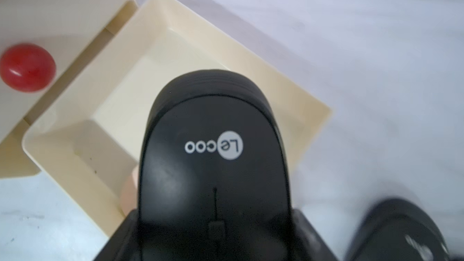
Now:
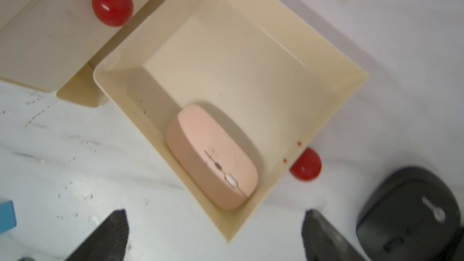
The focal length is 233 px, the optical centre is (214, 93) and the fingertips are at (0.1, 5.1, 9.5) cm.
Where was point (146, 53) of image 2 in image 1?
[93, 103]
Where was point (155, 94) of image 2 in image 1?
[107, 148]
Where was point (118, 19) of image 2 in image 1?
[40, 81]
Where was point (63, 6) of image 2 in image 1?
out of view
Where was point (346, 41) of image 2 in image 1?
[307, 67]
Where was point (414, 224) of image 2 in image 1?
out of view
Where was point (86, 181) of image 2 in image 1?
out of view
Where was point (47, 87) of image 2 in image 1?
out of view
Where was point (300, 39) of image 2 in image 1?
[260, 74]
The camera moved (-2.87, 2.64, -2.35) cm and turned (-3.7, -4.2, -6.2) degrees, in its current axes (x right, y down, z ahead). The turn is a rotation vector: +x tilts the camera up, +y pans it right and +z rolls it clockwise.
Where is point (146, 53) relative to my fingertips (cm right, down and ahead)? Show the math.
Match in image 1: (93, 103)
Lens distortion: small
Corrected for the turn = (93, 103) rotated by (3.7, 4.2, 6.2) degrees = (114, 76)
Shift in x = 114 - 146 = -32 px
Pixels from centre = 114 - 214 = -100 px
Depth = (focal length * move right - pixels from centre * move ahead) / shift = (233 * (-2.87) - (-100) * (-2.35)) / (-32) = (-668.71 - 235) / (-32) = -903.71 / (-32) = 28.2 cm
Right of the camera ≈ -8.2 cm
Down from the camera ≈ -4.5 cm
From the fingertips = (right, down, depth) - fingertips = (-8.2, -4.5, 28.2) - (0.1, 5.1, 9.5) = (-8.3, -9.6, 18.7) cm
Between the fingers? no
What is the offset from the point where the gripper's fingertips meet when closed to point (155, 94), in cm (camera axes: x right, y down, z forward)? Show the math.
Match in image 1: (107, 148)
Lens distortion: small
Corrected for the turn = (107, 148) rotated by (3.7, 4.2, 6.2) degrees = (124, 121)
Shift in x = 124 - 155 = -31 px
Pixels from centre = 124 - 214 = -90 px
Depth = (focal length * move right - pixels from centre * move ahead) / shift = (233 * (-2.87) - (-90) * (-2.35)) / (-31) = (-668.71 - 211.5) / (-31) = -880.21 / (-31) = 28.4 cm
Right of the camera = (x - centre x) * depth / focal length = (155 - 214) * 28.4 / 233 = -7.2 cm
Down from the camera = (y - centre y) * depth / focal length = (94 - 93) * 28.4 / 233 = 0.1 cm
From the fingertips = (right, down, depth) - fingertips = (-7.2, 0.1, 28.4) - (0.1, 5.1, 9.5) = (-7.3, -5.0, 18.9) cm
Between the fingers? no
